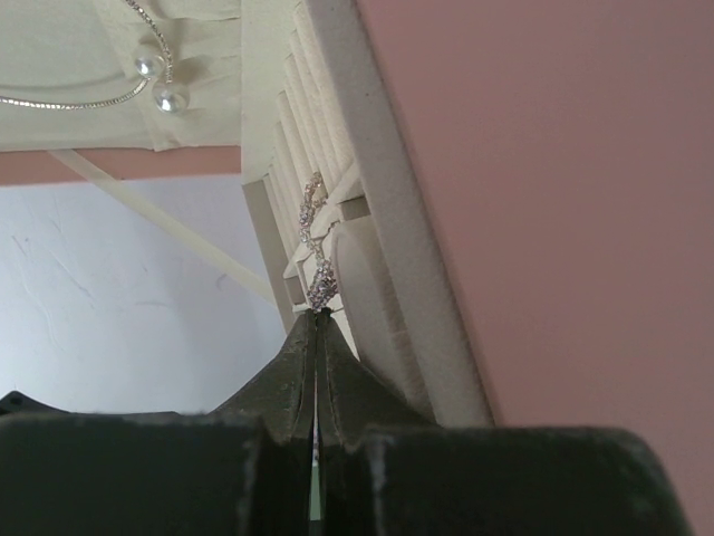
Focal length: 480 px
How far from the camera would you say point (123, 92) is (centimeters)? 21.4cm
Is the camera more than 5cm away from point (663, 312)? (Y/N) Y
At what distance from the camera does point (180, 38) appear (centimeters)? 17.4cm
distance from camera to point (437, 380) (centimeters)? 7.5cm
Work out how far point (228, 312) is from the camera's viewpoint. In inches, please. 25.1in
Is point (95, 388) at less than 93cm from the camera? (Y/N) Y
